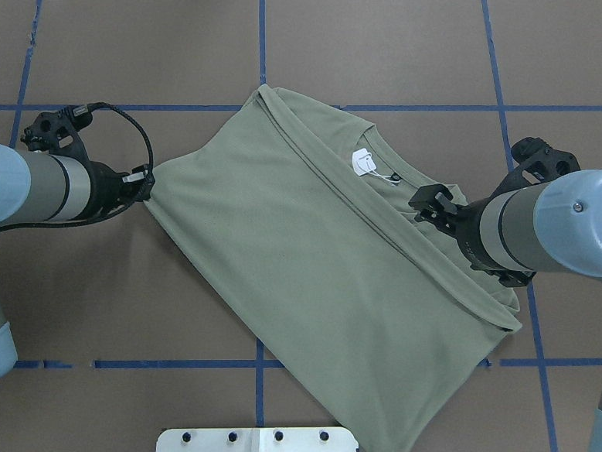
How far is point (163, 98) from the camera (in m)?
0.902
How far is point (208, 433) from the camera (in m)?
0.712
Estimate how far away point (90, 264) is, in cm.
80.3
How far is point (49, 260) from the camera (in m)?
0.803
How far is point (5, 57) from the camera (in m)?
0.932
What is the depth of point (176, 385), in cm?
74.6
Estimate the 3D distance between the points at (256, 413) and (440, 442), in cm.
24.9
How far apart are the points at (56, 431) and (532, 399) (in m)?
0.648
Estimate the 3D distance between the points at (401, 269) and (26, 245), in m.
0.562
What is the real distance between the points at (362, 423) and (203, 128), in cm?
49.9
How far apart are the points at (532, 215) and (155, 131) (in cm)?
62.1
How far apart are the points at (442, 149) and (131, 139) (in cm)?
50.6
